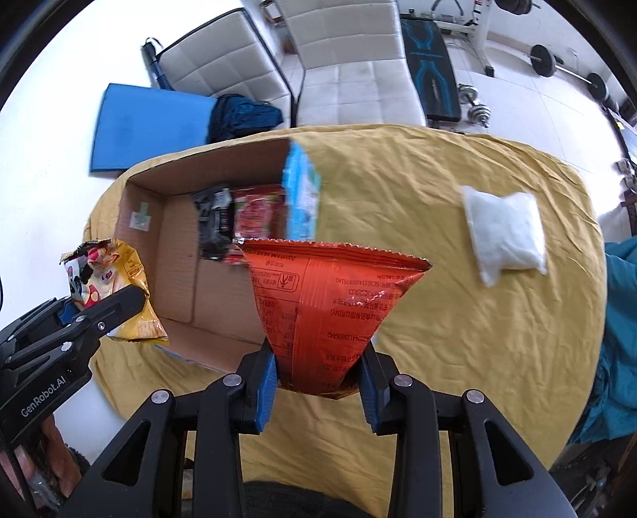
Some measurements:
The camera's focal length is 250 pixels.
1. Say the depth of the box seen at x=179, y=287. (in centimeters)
I'd say 37.4 centimeters.
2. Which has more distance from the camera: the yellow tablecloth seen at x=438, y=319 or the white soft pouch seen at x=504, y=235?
Probably the yellow tablecloth.
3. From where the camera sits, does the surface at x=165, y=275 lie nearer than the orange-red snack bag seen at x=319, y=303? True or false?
false
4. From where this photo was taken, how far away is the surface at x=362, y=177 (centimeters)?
The surface at x=362, y=177 sits about 30.2 centimeters away.
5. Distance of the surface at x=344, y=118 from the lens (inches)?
The surface at x=344, y=118 sits about 25.6 inches away.
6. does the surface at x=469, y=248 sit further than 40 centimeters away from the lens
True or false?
false
